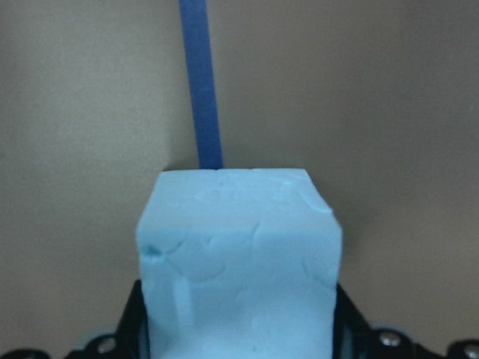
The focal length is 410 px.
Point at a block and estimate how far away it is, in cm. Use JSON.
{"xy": [240, 245], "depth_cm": 11.7}
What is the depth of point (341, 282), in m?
0.184
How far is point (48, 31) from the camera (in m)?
0.156
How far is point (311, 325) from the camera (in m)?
0.123
